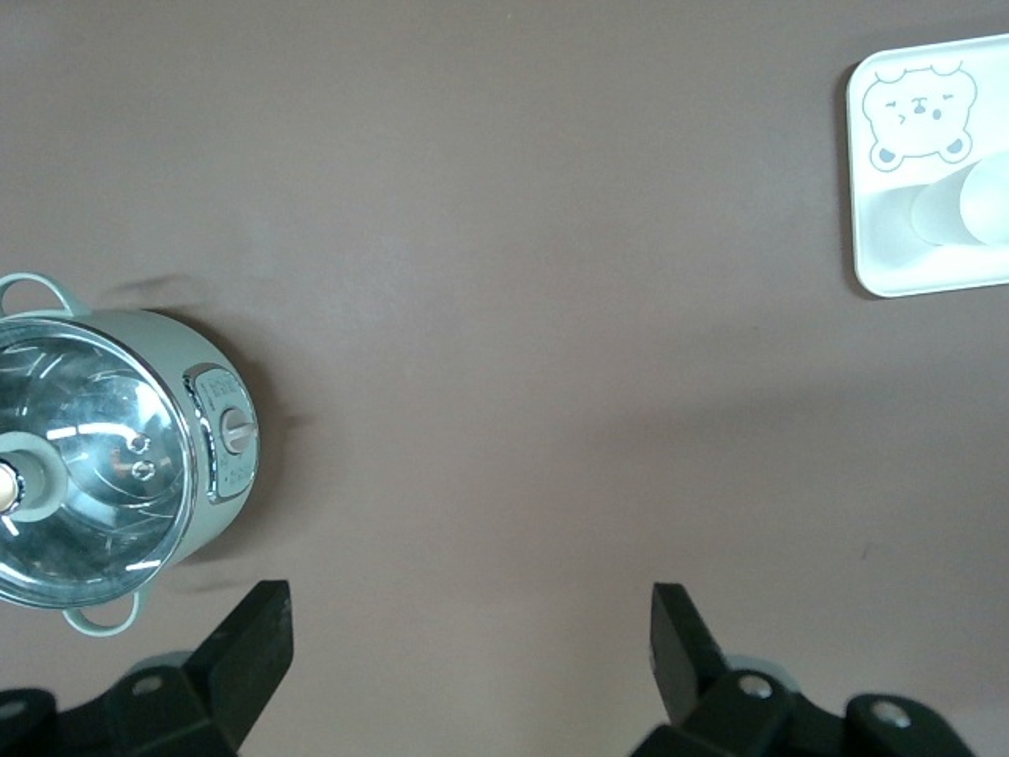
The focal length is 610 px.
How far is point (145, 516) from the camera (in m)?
0.54
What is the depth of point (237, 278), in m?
0.60
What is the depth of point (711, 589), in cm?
62.7
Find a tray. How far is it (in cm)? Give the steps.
Pixel: (875, 207)
Endpoints: (927, 46), (927, 294)
Size in the image = 294 - 46 = 248 px
Real size: about 22.4 cm
Distance from the camera = focal length * real size / size in the image = 610 * 22.4 / 248 = 55.1 cm
